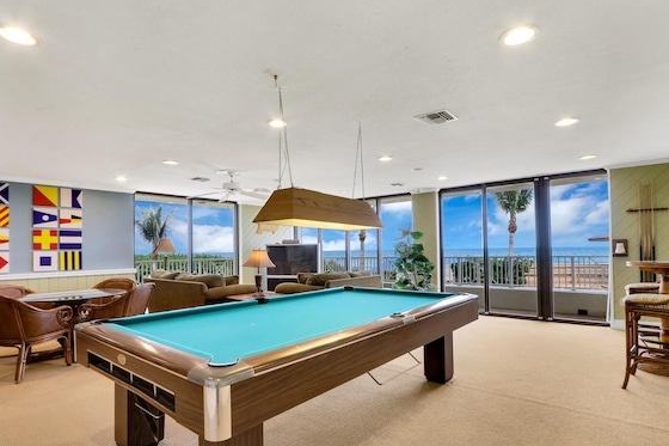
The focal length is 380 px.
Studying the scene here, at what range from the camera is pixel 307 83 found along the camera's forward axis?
8.67 ft

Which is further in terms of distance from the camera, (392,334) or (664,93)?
(664,93)

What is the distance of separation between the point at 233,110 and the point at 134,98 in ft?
2.37

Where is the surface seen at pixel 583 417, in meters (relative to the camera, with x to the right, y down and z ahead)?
(1.76, 1.37, 2.65)

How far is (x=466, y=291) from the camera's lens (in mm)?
7641

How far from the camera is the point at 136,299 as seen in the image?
4452 millimetres

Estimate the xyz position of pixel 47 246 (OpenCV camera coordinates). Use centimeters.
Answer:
(-453, 38, 600)

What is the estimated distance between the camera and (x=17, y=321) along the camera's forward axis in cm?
358

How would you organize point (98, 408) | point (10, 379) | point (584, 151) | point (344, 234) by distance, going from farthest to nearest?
point (344, 234) > point (584, 151) > point (10, 379) > point (98, 408)

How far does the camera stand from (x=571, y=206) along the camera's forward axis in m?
8.32

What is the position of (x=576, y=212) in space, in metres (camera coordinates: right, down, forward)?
(5.31, -0.23, 8.38)

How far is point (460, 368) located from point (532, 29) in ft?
9.98

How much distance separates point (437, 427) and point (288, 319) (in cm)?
125

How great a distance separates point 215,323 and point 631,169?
605 cm

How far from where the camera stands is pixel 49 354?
14.0 ft

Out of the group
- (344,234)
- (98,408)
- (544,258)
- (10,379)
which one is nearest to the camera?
(98,408)

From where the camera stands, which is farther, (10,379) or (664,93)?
(10,379)

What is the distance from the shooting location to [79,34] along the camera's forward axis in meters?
2.00

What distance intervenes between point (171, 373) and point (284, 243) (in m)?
7.37

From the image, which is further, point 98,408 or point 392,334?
point 98,408

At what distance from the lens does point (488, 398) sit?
3.03 metres

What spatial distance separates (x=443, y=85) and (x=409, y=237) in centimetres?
544

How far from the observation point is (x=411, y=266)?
6901 mm
